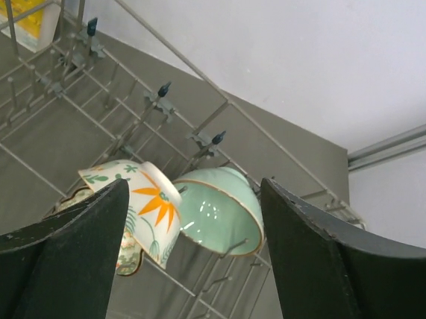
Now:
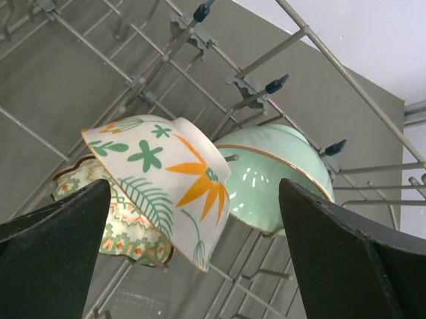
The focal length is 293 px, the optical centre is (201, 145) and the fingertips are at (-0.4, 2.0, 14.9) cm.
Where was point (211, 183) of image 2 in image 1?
[163, 202]
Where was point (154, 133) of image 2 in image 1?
[126, 169]
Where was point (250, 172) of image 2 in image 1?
[205, 204]
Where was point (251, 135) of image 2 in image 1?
[199, 174]
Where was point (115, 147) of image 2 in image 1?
[99, 178]
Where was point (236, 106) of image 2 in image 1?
[196, 156]
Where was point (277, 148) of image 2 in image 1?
[219, 183]
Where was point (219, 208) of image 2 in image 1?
[169, 219]
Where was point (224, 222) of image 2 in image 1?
[174, 231]
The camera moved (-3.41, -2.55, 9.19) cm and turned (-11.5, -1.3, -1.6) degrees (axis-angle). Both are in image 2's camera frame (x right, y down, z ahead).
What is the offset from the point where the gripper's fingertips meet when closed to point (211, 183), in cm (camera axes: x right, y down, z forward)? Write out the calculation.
In image 1: (163, 202)
Lens distortion: small
Corrected for the turn = (163, 202) rotated by (11.5, 1.3, 1.6) degrees = (170, 141)
Disparity in y = 141 − 183 = -42 px
Pixels from centre = 141 − 145 = -4 px
Depth = (focal length × move down − pixels from centre × move ahead) / disparity = (293 × (-2.55) − (-4) × 9.19) / (-42) = (-747.15 − (-36.76)) / (-42) = -710.39 / (-42) = 16.9 cm
Right of the camera = (x − centre x) × depth / focal length = (211 − 201) × 16.9 / 293 = 0.6 cm
Down from the camera = (y − centre y) × depth / focal length = (183 − 145) × 16.9 / 293 = 2.2 cm
From the fingertips = (right, down, depth) − fingertips = (0.6, 2.2, 16.9) − (-0.4, 2.0, 14.9) = (1.0, 0.2, 2.0) cm
Between the fingers? maybe
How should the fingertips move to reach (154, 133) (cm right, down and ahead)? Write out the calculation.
In image 1: (126, 169)
Lens distortion: small
Corrected for the turn = (126, 169) rotated by (11.5, 1.3, 1.6) degrees = (133, 108)
Disparity in y = 108 − 133 = -25 px
Pixels from centre = 108 − 145 = -37 px
Depth = (focal length × move down − pixels from centre × move ahead) / disparity = (293 × (-2.55) − (-37) × 9.19) / (-25) = (-747.15 − (-340.03)) / (-25) = -407.12 / (-25) = 16.3 cm
Right of the camera = (x − centre x) × depth / focal length = (154 − 201) × 16.3 / 293 = -2.6 cm
Down from the camera = (y − centre y) × depth / focal length = (133 − 145) × 16.3 / 293 = -0.7 cm
From the fingertips = (right, down, depth) − fingertips = (-2.6, -0.7, 16.3) − (-0.4, 2.0, 14.9) = (-2.2, -2.7, 1.4) cm
Between the fingers? no
